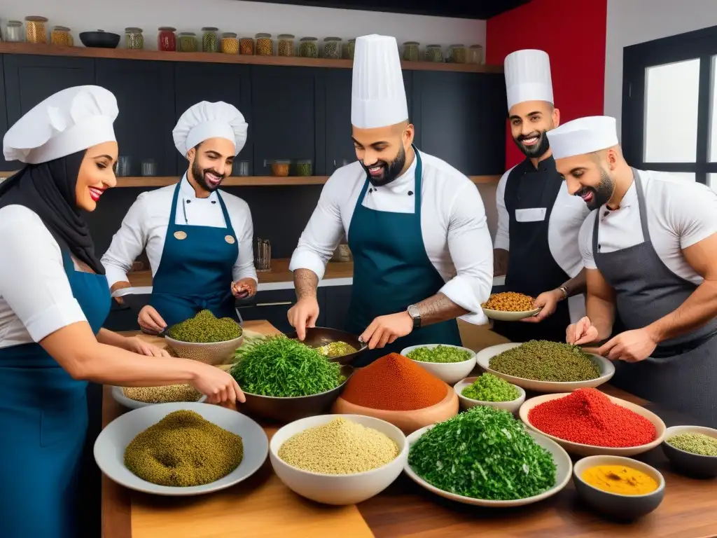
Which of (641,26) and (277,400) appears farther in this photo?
(641,26)

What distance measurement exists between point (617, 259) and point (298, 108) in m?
2.96

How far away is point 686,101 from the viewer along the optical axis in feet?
12.1

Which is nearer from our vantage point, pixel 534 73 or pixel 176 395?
pixel 176 395

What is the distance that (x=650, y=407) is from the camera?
1.80 m

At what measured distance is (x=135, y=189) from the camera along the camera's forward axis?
15.5 ft

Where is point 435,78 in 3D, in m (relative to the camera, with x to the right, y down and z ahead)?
(0.57, -1.42, 5.00)

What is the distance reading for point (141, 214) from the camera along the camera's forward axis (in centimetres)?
313

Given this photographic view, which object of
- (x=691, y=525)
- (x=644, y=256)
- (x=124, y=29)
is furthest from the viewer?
(x=124, y=29)

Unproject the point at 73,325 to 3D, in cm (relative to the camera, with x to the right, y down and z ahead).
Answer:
(-60, 12, 142)

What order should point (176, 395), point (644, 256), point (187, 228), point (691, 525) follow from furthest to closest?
point (187, 228) → point (644, 256) → point (176, 395) → point (691, 525)

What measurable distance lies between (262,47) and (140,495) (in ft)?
12.5

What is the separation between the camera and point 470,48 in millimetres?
5145

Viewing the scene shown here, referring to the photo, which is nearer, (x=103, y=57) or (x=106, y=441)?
(x=106, y=441)

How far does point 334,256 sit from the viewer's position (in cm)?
502

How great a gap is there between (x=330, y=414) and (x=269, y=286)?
290 centimetres

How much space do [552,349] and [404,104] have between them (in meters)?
1.06

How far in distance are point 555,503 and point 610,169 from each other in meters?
1.27

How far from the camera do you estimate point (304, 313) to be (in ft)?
7.41

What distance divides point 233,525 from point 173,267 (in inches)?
79.9

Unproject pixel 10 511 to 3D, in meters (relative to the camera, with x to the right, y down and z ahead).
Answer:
(-0.78, 0.54, 1.50)

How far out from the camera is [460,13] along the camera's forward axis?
5.25m

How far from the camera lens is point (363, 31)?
5.10 metres
